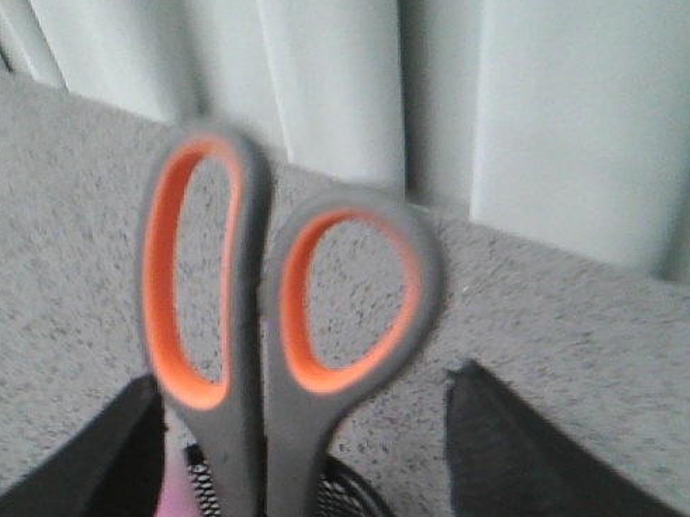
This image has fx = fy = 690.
Judging from the image, how far is point (665, 498) from the scissors at (277, 335)?
(A) 11.4 inches
(B) 17.3 inches
(C) 4.9 inches
(D) 7.5 inches
Answer:
(D)
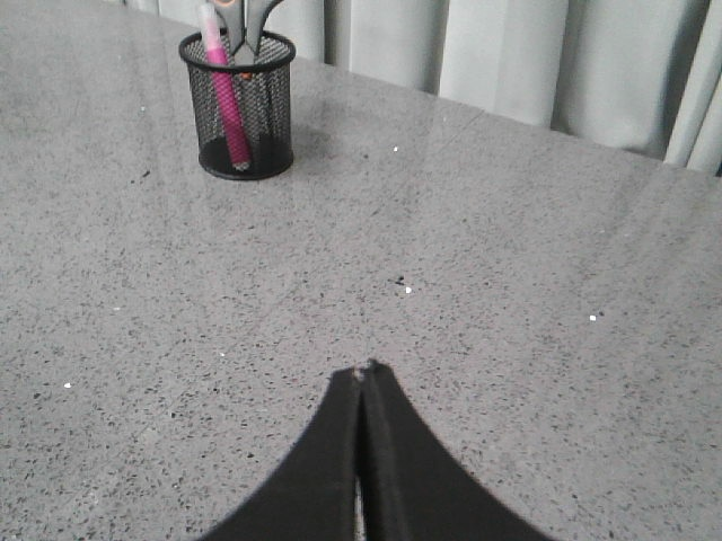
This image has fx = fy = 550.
Judging from the image, how far is point (353, 161) from the bin at (238, 107)?
(A) 8.6 inches
(B) 4.5 inches
Answer:
(B)
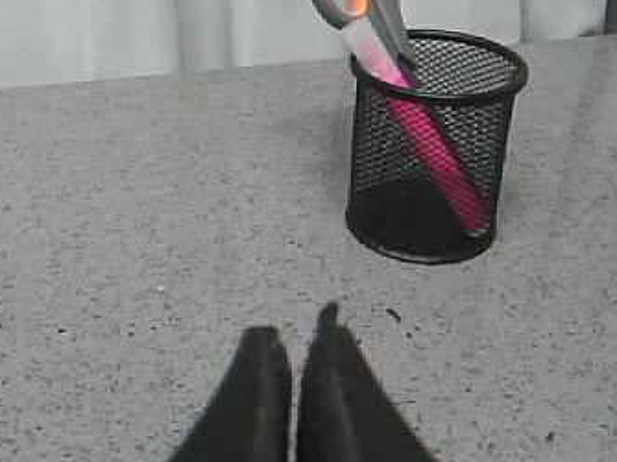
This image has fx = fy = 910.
Judging from the image, how far is point (252, 335) from point (366, 217)?
(A) 46.9 inches
(B) 8.3 inches
(C) 26.4 inches
(D) 14.8 inches
Answer:
(D)
